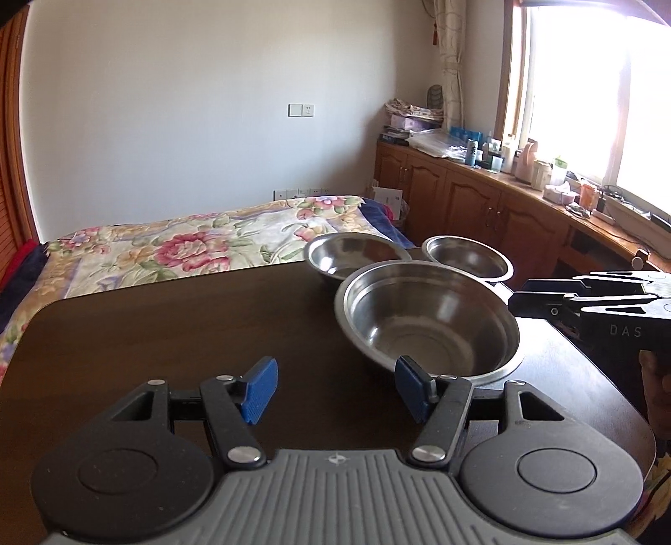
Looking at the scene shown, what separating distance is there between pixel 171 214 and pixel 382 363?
202.1cm

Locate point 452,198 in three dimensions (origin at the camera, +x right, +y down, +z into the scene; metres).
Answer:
(0.604, -0.506, 1.563)

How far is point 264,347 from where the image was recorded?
28.9cm

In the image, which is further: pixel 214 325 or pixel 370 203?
pixel 370 203

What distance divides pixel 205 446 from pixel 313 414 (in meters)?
0.09

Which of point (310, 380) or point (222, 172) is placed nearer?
point (310, 380)

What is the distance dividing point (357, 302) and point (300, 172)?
1939 millimetres

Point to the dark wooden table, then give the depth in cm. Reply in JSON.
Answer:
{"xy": [168, 336], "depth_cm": 28.4}

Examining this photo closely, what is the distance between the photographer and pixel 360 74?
5.781 ft

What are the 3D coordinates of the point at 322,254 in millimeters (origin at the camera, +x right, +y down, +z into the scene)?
(-23, -48, 396)

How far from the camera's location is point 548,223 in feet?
3.46

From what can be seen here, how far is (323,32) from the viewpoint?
4.928ft

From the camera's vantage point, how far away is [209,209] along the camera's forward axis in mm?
1889

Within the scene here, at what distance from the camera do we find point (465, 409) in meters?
0.08

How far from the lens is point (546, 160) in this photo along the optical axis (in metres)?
1.22

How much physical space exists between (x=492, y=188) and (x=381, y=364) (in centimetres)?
139.6

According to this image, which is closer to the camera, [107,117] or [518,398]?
[518,398]

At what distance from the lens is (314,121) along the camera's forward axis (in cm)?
185.0
